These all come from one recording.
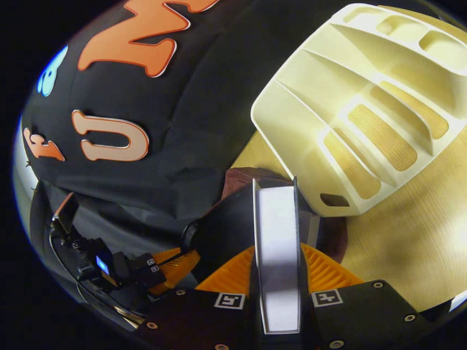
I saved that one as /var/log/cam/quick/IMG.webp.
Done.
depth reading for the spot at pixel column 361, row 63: 19.9 centimetres
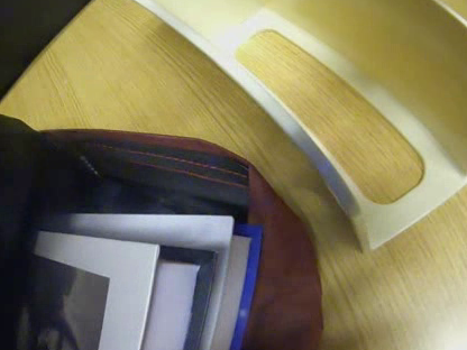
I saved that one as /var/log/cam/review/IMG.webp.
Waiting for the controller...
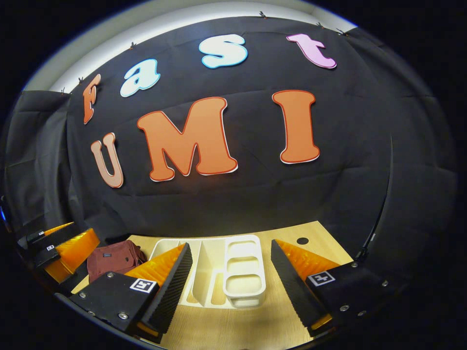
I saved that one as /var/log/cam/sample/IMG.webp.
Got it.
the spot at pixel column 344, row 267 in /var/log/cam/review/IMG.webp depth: 21.4 centimetres
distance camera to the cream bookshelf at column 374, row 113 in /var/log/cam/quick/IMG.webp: 23.0 centimetres
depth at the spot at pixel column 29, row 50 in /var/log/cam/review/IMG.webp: 44.1 centimetres
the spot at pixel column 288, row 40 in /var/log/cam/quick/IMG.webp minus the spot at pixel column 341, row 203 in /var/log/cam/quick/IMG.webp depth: 7.0 centimetres
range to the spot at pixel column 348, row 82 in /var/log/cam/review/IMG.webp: 25.0 centimetres
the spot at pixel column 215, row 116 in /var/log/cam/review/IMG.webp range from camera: 29.8 centimetres
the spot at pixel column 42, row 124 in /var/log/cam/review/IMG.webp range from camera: 40.0 centimetres
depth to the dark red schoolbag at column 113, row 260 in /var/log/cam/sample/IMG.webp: 40.2 centimetres
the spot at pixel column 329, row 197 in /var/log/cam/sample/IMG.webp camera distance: 59.9 centimetres
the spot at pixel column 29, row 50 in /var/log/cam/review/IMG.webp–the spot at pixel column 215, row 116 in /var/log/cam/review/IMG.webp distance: 33.6 centimetres
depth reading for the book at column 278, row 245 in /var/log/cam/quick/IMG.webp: 10.8 centimetres
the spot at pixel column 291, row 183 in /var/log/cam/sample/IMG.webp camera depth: 56.7 centimetres
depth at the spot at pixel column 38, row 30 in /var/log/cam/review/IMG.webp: 42.0 centimetres
